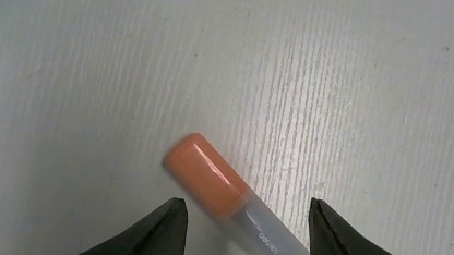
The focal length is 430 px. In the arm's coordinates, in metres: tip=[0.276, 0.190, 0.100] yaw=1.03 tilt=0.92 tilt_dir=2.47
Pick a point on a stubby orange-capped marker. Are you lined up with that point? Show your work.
Stubby orange-capped marker: pixel (237, 203)
Spot straight below the gripper: (228, 197)
Gap right in the image ≈ 0.005 m
Gap up in the image ≈ -0.003 m
Image right, in the arm's axes = (cos(yaw), sin(yaw)) = (cos(1.03), sin(1.03)) = (0.515, 0.857)
Image up, in the arm's axes = (-sin(yaw), cos(yaw)) = (-0.857, 0.515)
Move = gap right * image right + gap up * image up = 0.005 * (0.515, 0.857) + (-0.003) * (-0.857, 0.515) = (0.005, 0.003) m
New position = tip + move = (0.276, 0.190) + (0.005, 0.003) = (0.281, 0.193) m
Length of the move = sqrt(0.005^2 + 0.003^2) = 0.006 m
Lined up (within 0.02 m)? 0.006 < 0.02, so yes
